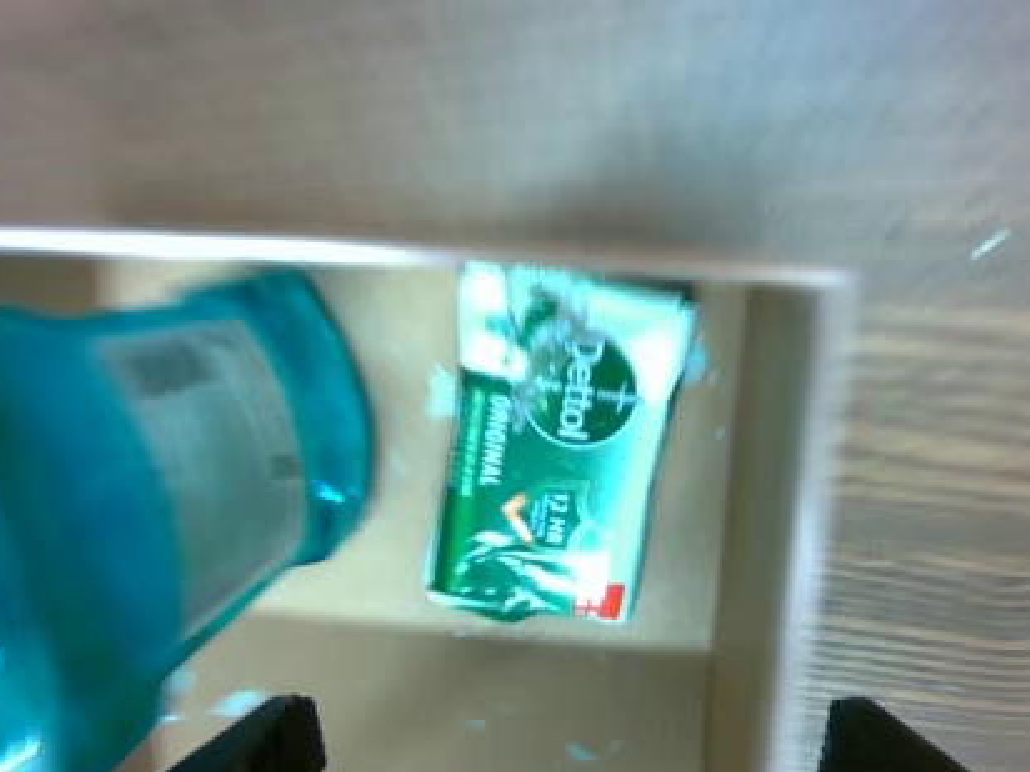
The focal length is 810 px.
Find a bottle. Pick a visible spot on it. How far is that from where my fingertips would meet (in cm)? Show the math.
Where the fingertips would meet: pixel (556, 744), depth ≈ 9.5 cm
Bottle: pixel (83, 470), depth ≈ 13.1 cm
Forward = object depth − fingertip depth = 13.1 − 9.5 = 3.6 cm
Right of the fingertips ≈ -7.7 cm
Down from the fingertips ≈ -3.1 cm
Distance = √(forward² + right² + down²) = √(3.6² + (-7.7)² + (-3.1)²) = 9.0 cm
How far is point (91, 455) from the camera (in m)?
0.133
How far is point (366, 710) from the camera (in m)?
0.263
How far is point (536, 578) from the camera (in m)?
0.213
